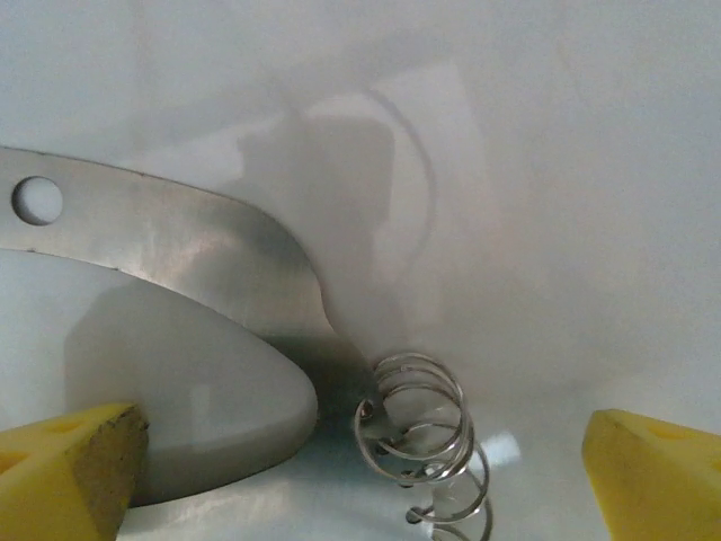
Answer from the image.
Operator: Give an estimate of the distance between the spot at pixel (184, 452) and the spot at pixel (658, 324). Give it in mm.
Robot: 112mm.
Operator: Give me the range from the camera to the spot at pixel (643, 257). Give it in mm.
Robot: 99mm.
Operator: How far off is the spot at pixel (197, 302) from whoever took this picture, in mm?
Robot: 91mm.
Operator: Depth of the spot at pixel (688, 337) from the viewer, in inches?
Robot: 4in.
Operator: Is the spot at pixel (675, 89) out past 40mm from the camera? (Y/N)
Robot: Y.
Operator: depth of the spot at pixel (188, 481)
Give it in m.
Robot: 0.10m.
